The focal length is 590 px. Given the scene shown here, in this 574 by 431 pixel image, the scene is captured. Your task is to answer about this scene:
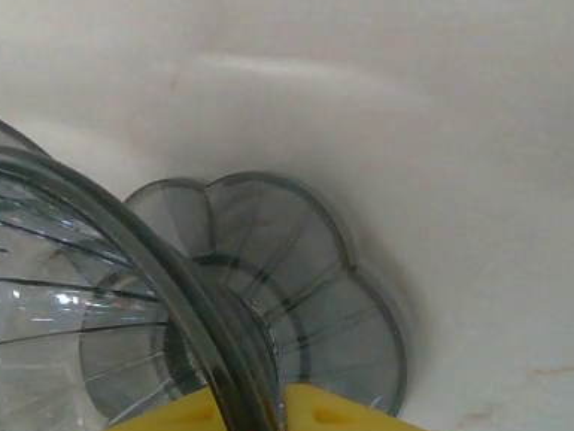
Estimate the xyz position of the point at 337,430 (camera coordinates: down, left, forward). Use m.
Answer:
(0.027, -0.006, 0.075)

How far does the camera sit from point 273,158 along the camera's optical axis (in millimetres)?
152

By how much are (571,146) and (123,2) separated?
4.99 inches

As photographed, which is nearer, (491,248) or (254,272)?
(491,248)

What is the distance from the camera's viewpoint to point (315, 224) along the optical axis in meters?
0.148

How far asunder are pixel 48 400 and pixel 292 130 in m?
0.104

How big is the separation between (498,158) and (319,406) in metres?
0.070

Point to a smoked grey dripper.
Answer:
[9, 337]

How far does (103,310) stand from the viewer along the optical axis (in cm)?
16.5

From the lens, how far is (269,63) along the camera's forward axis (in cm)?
14.8

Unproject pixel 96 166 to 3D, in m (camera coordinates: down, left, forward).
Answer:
(-0.016, 0.062, 0.187)

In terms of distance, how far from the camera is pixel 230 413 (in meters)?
0.069

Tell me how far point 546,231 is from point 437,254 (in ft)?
0.077

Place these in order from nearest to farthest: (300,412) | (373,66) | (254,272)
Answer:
(300,412)
(373,66)
(254,272)

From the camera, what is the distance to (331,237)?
0.147m

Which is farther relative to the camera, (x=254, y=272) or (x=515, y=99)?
(x=254, y=272)

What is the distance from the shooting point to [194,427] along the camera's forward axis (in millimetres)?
75

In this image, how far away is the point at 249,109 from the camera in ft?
0.504
